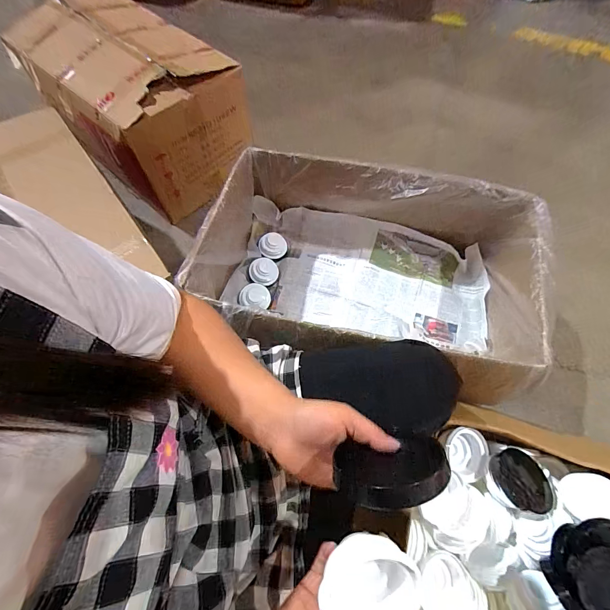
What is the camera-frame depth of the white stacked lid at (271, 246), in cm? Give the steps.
Opposite edges: (257, 246), (288, 246)
Real span across the view ≈ 8.9 cm
Span in the image = 288 - 257 = 31 px
Focal length ≈ 340 px
Depth = focal length · real span / span in the image = 340 · 8.9 / 31 = 97.6 cm
